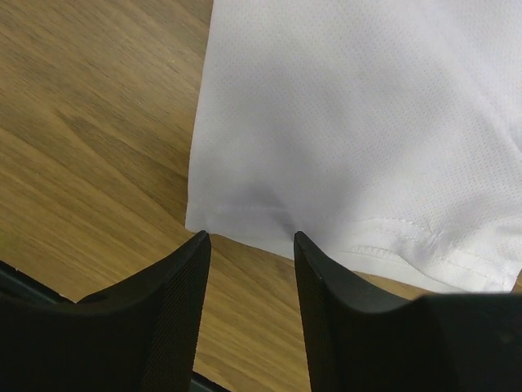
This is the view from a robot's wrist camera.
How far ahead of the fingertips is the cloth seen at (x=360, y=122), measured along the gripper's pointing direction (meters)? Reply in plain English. Close to 0.025 m.
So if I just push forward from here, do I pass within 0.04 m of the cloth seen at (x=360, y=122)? no
